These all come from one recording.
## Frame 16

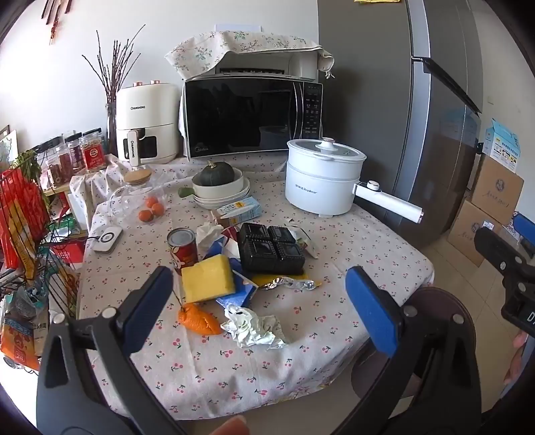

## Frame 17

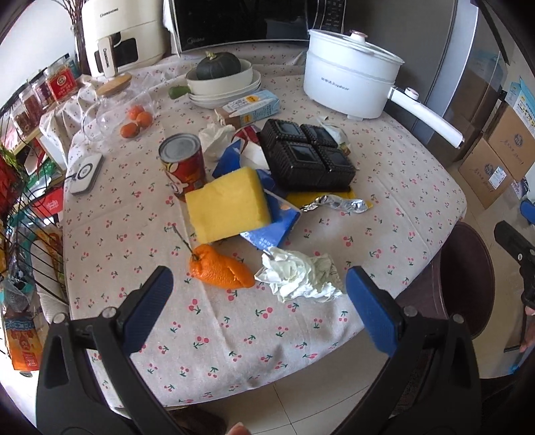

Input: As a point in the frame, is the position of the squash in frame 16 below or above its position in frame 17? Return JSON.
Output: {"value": "below"}
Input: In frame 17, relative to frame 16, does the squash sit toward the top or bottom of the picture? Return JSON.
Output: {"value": "top"}
